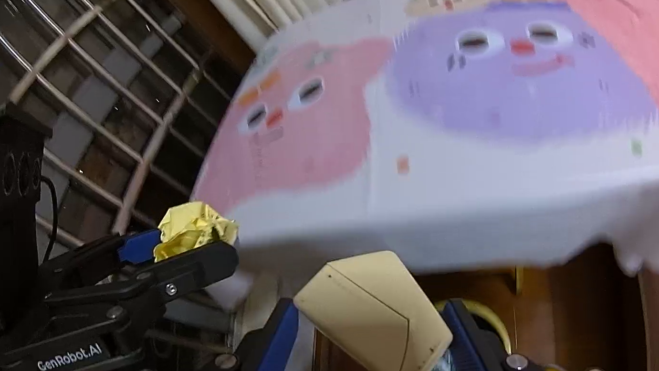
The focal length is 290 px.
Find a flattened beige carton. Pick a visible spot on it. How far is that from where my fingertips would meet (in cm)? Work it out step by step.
Where the fingertips would meet: pixel (373, 307), depth ≈ 12.9 cm
Flattened beige carton: pixel (379, 319), depth ≈ 10.2 cm
Forward = object depth − fingertip depth = 10.2 − 12.9 = -2.7 cm
Right of the fingertips ≈ 0.2 cm
Down from the fingertips ≈ -0.3 cm
Total distance = √(forward² + right² + down²) = √((-2.7)² + 0.2² + (-0.3)²) = 2.7 cm
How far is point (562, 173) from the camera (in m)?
0.20
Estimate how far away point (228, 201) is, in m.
0.37
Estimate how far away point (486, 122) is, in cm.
25.0
